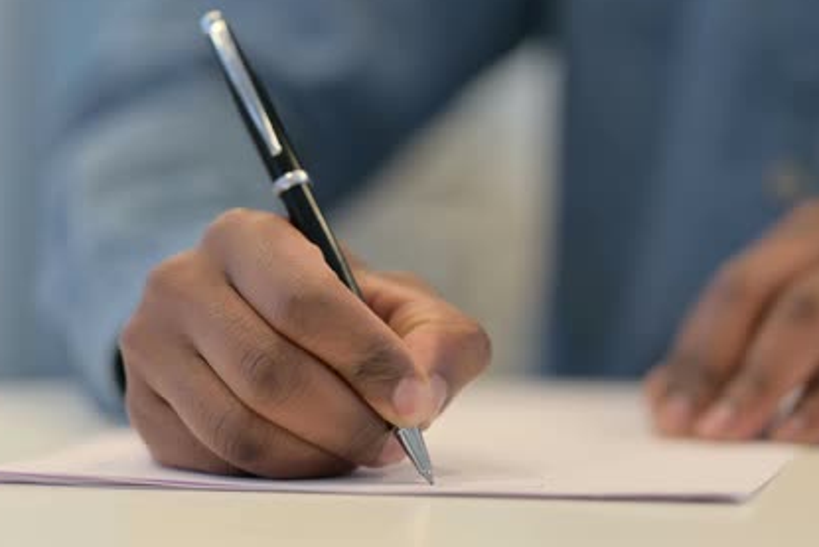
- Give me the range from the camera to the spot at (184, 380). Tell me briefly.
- I'd estimate 535 millimetres.
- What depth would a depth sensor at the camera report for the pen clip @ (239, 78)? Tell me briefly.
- 539 millimetres, roughly.
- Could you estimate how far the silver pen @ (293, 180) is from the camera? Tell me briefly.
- 529 millimetres.
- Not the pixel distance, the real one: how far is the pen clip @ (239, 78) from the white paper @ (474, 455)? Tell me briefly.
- The distance is about 129 millimetres.
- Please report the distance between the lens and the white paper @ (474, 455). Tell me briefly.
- The depth is 586 millimetres.
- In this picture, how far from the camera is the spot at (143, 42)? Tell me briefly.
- 869 millimetres.
